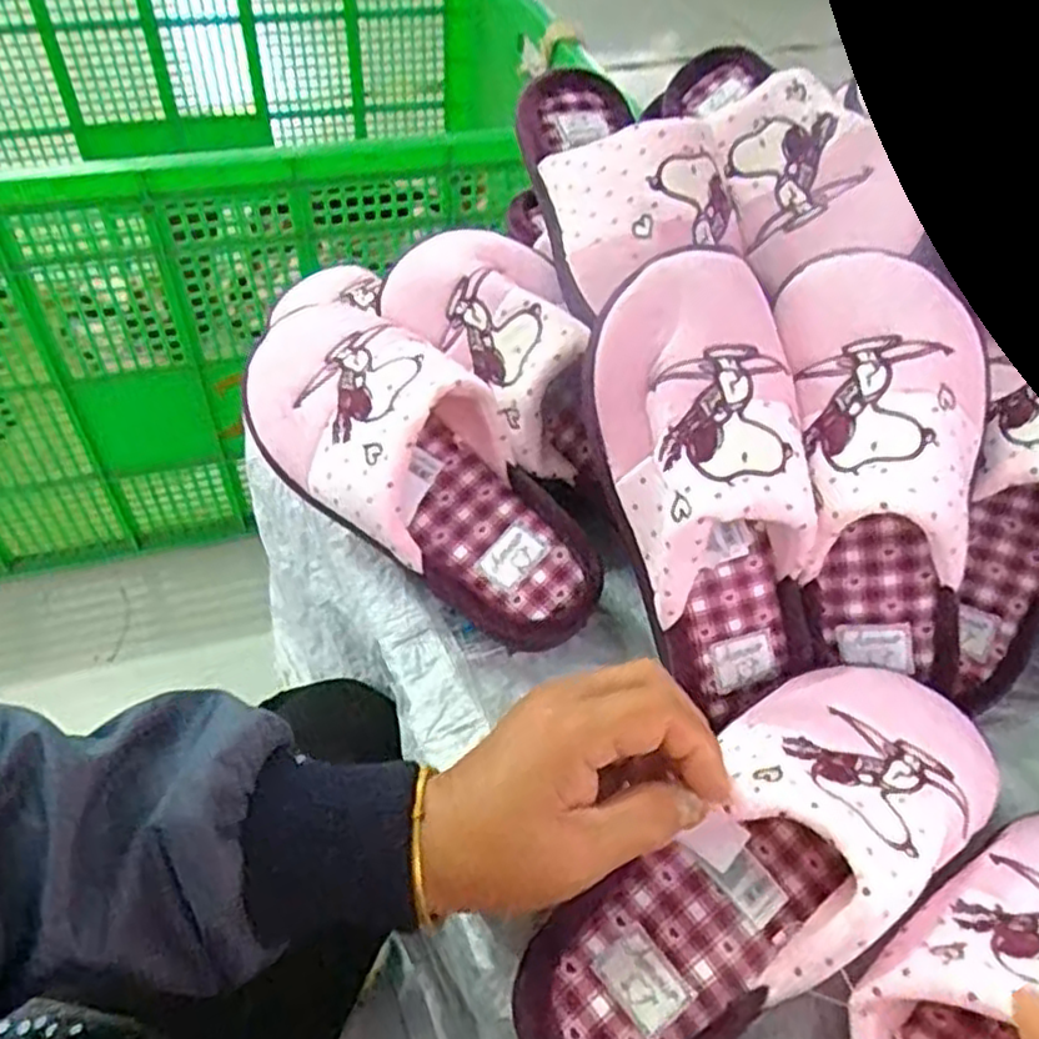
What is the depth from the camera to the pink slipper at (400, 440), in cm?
44.5
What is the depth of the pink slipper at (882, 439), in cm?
40.7
